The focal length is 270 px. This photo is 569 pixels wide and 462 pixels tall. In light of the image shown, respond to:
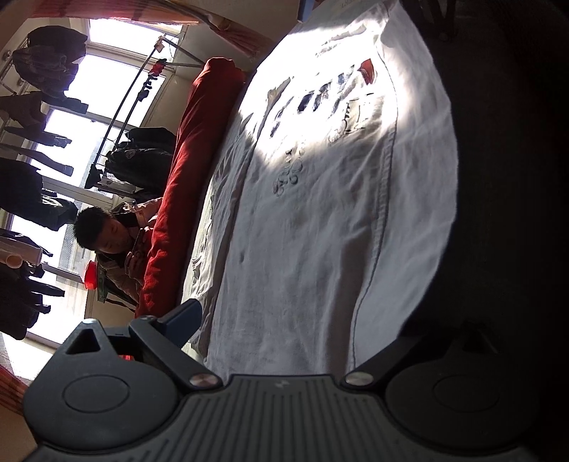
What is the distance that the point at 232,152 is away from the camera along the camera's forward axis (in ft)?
1.638

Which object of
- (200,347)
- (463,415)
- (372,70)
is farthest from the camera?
(200,347)

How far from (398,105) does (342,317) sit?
14.5cm

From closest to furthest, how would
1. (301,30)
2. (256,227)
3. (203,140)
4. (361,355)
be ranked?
(361,355)
(256,227)
(301,30)
(203,140)

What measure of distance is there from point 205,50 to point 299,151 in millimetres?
2350

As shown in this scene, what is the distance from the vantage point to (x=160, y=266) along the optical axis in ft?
2.317

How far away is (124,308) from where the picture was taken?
2068mm

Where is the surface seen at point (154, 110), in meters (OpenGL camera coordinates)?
(-1.255, 1.286, -2.189)

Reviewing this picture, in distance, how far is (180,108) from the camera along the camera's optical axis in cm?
230.3

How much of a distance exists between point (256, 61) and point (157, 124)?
3.704 ft

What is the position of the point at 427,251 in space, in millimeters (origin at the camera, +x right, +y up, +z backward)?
(66, -5, -107)

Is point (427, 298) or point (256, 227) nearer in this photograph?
point (427, 298)

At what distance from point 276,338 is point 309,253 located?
0.074 metres

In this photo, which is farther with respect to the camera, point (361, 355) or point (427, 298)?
point (361, 355)

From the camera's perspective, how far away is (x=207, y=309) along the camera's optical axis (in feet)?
1.191

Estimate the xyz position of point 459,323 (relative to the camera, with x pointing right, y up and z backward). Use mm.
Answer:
(74, -35, -89)

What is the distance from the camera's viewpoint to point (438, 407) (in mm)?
43

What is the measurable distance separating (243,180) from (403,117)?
276 millimetres

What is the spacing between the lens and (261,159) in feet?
1.140

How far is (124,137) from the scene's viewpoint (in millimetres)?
2003

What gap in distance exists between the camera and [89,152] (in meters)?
1.952

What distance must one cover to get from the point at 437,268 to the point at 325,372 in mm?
91

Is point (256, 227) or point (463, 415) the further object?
point (256, 227)
